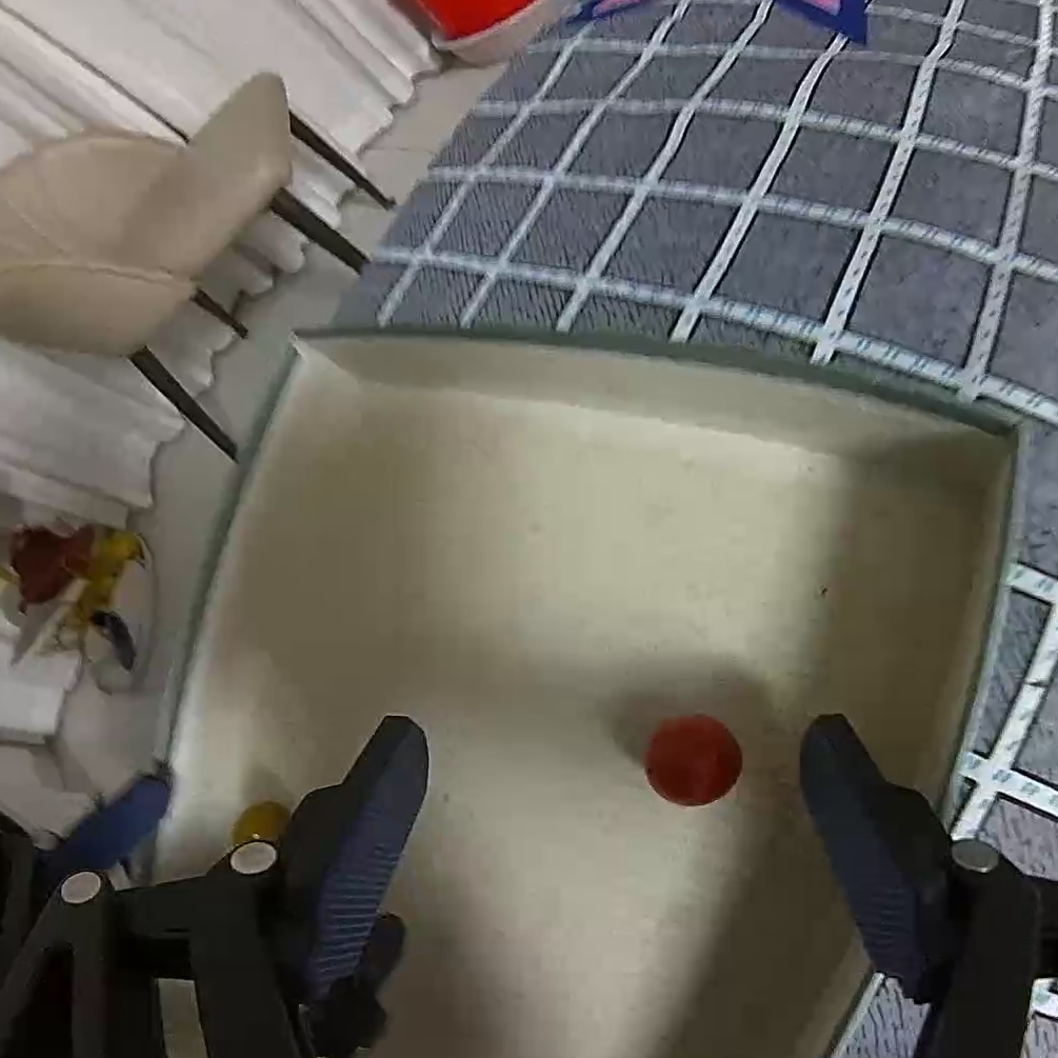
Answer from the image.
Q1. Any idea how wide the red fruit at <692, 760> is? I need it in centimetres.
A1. I'd estimate 2.1 cm.

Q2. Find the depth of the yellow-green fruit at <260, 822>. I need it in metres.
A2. 0.176 m, roughly.

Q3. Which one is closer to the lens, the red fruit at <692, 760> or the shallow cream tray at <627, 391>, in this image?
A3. The red fruit, by the look of it.

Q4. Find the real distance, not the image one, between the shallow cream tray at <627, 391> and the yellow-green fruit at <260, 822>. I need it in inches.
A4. ~6.9 in

